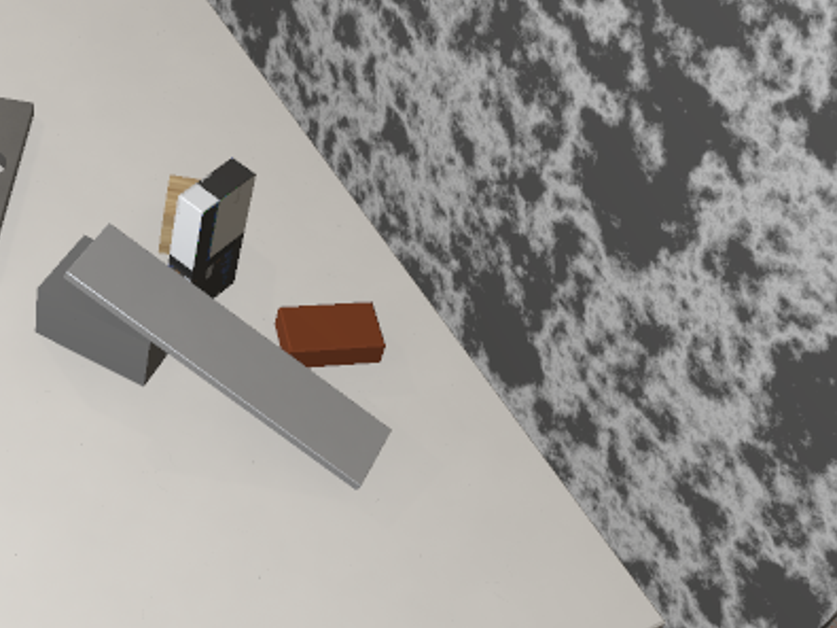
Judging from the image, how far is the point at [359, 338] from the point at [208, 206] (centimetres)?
15.6 cm

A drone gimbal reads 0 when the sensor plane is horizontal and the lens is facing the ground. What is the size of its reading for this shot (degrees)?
42 degrees

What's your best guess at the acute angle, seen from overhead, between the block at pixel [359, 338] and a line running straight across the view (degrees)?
15 degrees

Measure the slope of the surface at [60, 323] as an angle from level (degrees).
90 degrees

